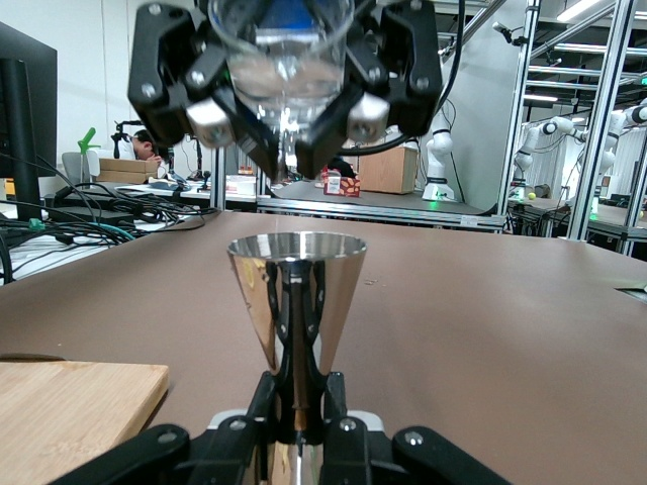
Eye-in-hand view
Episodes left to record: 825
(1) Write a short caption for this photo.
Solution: Robot grippers at a brown worktable
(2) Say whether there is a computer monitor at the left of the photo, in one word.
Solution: Yes
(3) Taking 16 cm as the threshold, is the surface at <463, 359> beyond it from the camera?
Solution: Yes.
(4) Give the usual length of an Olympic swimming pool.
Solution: 50 metres
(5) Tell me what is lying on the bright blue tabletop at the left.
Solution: The tabletop is brown, not bright blue, and a light wooden board lies on it at the left.
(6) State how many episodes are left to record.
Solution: There are 825 episodes left to record.
